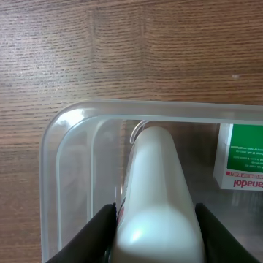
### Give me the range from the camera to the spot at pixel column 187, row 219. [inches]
2.9

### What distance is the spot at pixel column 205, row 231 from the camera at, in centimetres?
7.1

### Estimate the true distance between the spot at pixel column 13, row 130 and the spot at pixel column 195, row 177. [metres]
0.150

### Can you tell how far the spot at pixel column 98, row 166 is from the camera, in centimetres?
19.5

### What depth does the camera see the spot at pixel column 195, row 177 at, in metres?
0.184

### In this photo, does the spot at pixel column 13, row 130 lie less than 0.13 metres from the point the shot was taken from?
no

